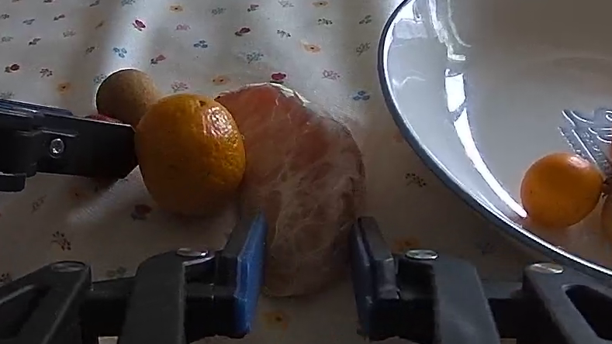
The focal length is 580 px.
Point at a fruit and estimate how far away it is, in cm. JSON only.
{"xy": [188, 142], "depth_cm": 17.3}
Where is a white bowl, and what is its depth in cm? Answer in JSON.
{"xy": [490, 52], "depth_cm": 24.7}
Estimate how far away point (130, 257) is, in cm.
17.5
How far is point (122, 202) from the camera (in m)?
0.195
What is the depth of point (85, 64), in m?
0.263
